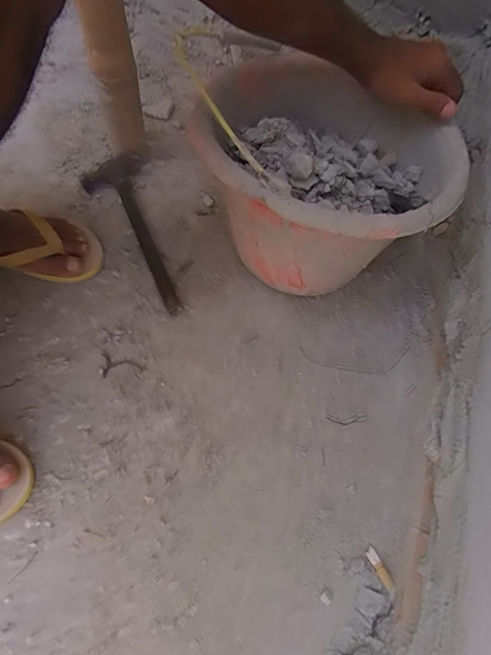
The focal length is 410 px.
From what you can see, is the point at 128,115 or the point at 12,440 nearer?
the point at 12,440

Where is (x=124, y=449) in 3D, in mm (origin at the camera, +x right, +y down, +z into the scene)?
(-141, 143, 477)

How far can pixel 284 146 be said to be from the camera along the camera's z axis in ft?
1.487

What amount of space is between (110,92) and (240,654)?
2.283ft

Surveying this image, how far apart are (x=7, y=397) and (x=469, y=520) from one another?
0.512 meters

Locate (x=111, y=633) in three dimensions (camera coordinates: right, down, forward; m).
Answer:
(-0.133, 0.302, 0.402)

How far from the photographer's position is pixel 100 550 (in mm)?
432

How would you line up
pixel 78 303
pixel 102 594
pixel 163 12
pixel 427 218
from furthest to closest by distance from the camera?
pixel 163 12 → pixel 78 303 → pixel 102 594 → pixel 427 218

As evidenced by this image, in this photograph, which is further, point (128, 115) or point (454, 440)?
point (128, 115)

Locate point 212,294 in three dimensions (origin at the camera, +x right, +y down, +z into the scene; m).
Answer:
(-0.047, -0.047, 0.574)

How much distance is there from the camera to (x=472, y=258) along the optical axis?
47.6 cm

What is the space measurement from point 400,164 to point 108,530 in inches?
21.46

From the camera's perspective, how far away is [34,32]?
0.336 metres

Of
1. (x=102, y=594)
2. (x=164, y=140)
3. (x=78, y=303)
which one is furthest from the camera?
(x=164, y=140)

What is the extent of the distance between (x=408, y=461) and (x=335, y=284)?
0.234 m

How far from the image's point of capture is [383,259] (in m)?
0.608

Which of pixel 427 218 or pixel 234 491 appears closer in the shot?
pixel 427 218

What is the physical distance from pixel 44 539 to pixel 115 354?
21.9 cm

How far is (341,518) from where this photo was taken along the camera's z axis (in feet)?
1.480

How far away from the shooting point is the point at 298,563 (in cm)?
43.3

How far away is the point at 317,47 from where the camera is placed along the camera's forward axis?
0.421 meters

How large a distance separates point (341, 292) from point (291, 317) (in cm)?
8.5

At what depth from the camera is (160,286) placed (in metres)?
0.567
